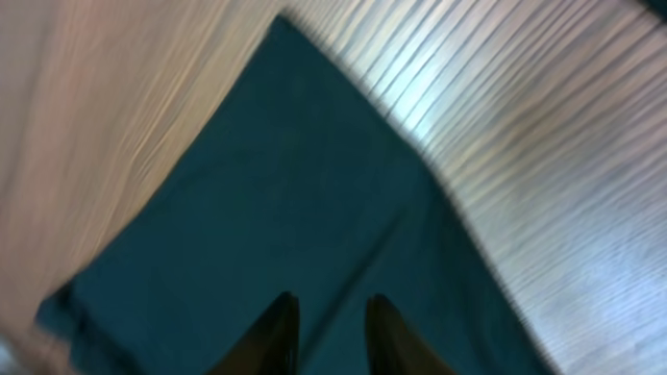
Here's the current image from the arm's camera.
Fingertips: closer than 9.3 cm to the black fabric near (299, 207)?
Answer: no
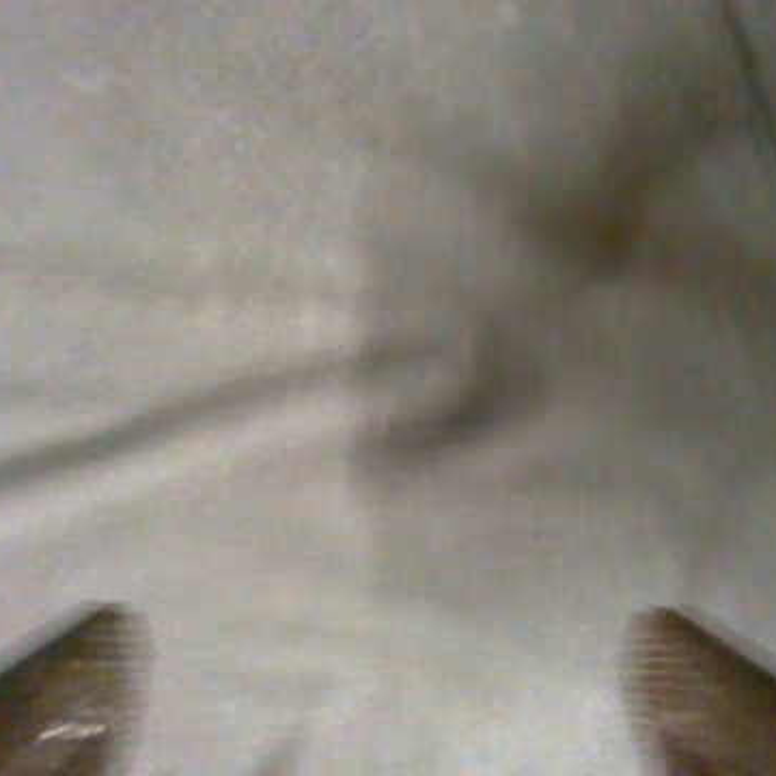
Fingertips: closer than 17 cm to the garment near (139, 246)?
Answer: yes
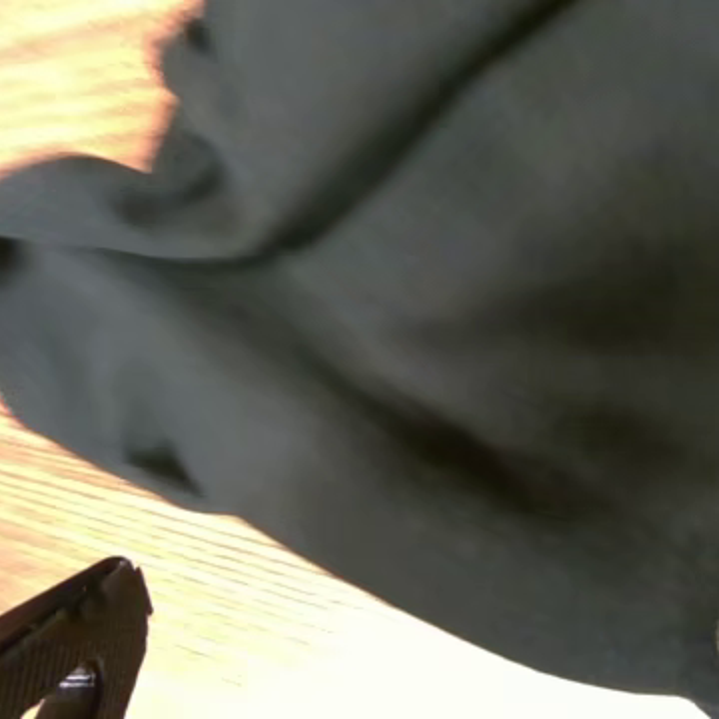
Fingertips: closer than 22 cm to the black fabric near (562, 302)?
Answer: yes
